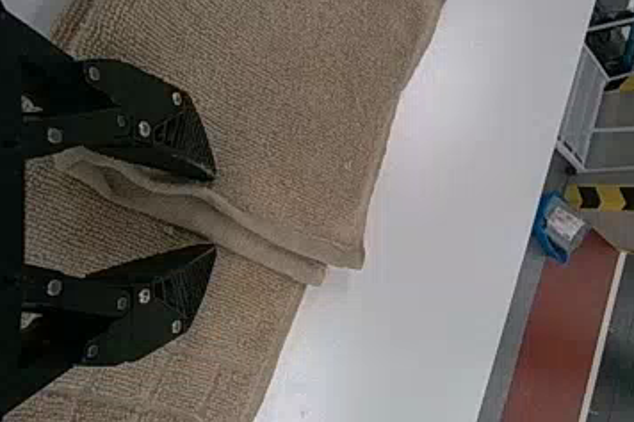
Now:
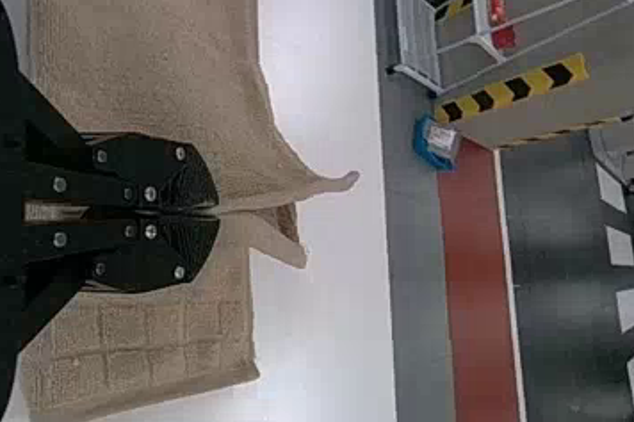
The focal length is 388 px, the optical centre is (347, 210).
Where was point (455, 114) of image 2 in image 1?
[590, 201]
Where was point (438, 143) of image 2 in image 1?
[560, 228]
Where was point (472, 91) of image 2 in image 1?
[623, 184]
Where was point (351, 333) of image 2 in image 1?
out of view
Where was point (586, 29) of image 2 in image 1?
out of view
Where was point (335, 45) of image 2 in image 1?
[496, 159]
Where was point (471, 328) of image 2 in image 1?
out of view
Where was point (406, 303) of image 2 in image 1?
hidden
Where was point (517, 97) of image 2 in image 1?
out of view
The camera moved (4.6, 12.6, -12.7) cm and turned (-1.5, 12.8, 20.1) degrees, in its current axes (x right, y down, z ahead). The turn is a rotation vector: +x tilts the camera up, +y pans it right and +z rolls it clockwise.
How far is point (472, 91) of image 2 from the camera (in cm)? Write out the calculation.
Same point in image 1: (623, 184)
Lens distortion: small
Without the rotation = (623, 184) rotated by (1.5, -12.8, -20.1) degrees = (488, 108)
Parallax in y = 108 - 91 = 17 px
Pixels from centre = 108 - 210 = -102 px
Depth = (focal length × move down - pixels from centre × move ahead) / parallax = (388 × 12.6 - (-102) × (-12.7)) / 17 = (4888.8 - 1295.4) / 17 = 3593.4 / 17 = 211.4 cm
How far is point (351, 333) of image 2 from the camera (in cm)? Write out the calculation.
Same point in image 1: out of view, so can't triangulate
Depth ≈ 44.3 cm
